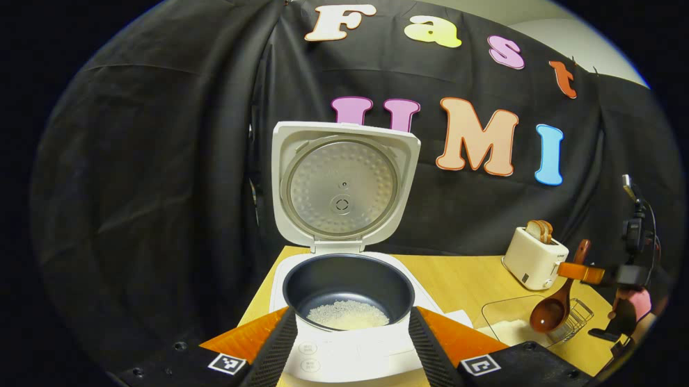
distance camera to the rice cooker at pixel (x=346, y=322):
313 millimetres
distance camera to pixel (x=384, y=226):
388 millimetres
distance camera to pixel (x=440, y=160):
688 millimetres
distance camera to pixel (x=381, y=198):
369 millimetres
